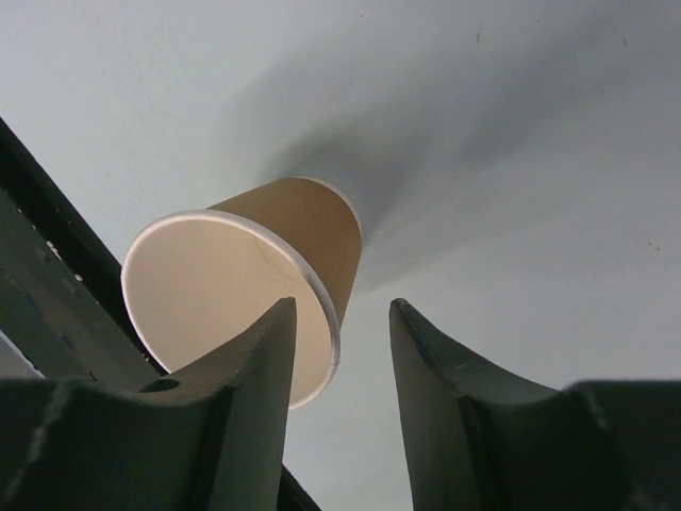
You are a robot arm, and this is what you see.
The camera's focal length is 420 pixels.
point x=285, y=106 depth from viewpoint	206 millimetres
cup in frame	True
